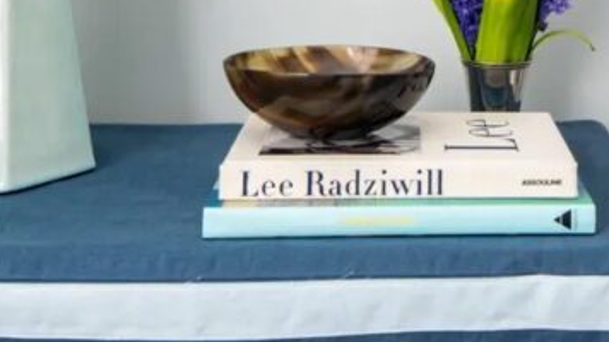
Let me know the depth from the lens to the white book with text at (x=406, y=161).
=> 1.37 m
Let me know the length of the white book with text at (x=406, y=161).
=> 0.26 m
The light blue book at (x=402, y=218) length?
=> 0.29 m
